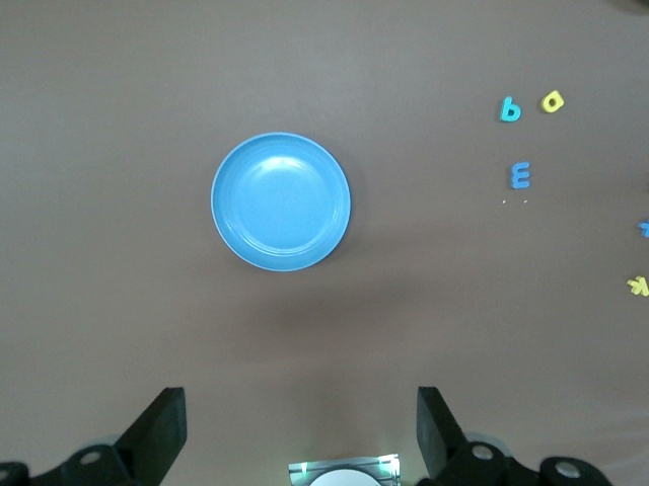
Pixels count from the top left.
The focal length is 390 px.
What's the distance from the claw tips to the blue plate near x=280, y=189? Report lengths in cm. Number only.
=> 43.5
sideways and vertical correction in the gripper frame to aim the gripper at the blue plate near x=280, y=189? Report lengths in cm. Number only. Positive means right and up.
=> (-5.9, 11.0)
